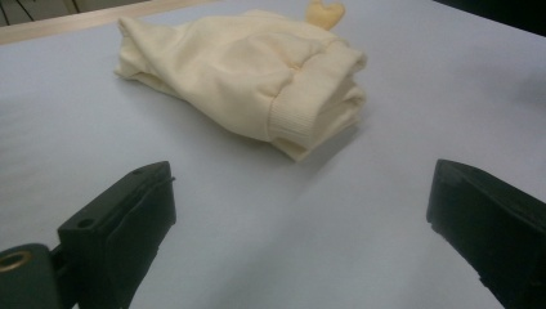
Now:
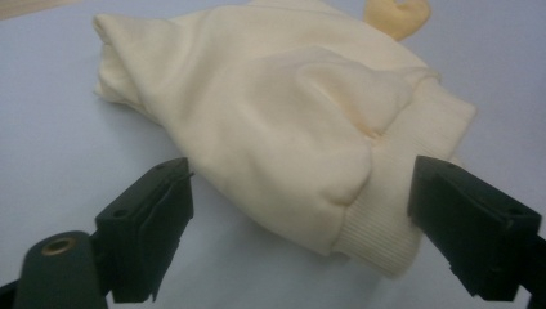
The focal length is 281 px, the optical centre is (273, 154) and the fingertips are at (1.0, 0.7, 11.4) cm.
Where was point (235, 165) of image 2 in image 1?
[207, 86]
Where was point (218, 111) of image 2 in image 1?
[199, 66]
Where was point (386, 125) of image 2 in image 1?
[303, 60]
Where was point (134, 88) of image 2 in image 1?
[144, 59]
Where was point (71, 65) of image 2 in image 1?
[98, 59]
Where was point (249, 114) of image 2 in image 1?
[220, 65]
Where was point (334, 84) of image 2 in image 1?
[271, 42]
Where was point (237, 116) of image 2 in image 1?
[211, 66]
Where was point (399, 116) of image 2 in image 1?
[313, 57]
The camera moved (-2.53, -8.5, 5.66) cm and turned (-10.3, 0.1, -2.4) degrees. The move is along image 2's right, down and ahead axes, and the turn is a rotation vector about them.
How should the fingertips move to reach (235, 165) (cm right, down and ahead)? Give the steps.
Match in image 1: (207, 86)
Lens distortion: small
Corrected for the turn = (207, 86) rotated by (10.3, -0.1, 2.4) degrees = (206, 26)
Parallax in y = 26 - 165 = -139 px
Pixels from centre = 26 - 154 = -128 px
Depth = (focal length × move down - pixels from centre × move ahead) / parallax = (281 × (-8.5) - (-128) × 5.66) / (-139) = (-2388.5 - (-724.48)) / (-139) = -1664.02 / (-139) = 12.0 cm
Right of the camera = (x - centre x) × depth / focal length = (235 - 273) × 12.0 / 281 = -1.6 cm
Down from the camera = (y - centre y) × depth / focal length = (165 - 154) × 12.0 / 281 = 0.5 cm
Offset = (right, down, depth) - fingertips = (-1.6, 0.5, 12.0) - (1.0, 0.7, 11.4) = (-2.6, -0.2, 0.6) cm
Would the fingertips close on that exact spot? maybe
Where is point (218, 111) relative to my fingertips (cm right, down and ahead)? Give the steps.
Match in image 1: (199, 66)
Lens distortion: small
Corrected for the turn = (199, 66) rotated by (10.3, -0.1, 2.4) degrees = (198, 3)
Parallax in y = 3 - 111 = -108 px
Pixels from centre = 3 - 154 = -151 px
Depth = (focal length × move down - pixels from centre × move ahead) / parallax = (281 × (-8.5) - (-151) × 5.66) / (-108) = (-2388.5 - (-854.66)) / (-108) = -1533.84 / (-108) = 14.2 cm
Right of the camera = (x - centre x) × depth / focal length = (218 - 273) × 14.2 / 281 = -2.8 cm
Down from the camera = (y - centre y) × depth / focal length = (111 - 154) × 14.2 / 281 = -2.2 cm
Offset = (right, down, depth) - fingertips = (-2.8, -2.2, 14.2) - (1.0, 0.7, 11.4) = (-3.8, -2.9, 2.8) cm
Would the fingertips close on that exact spot? no
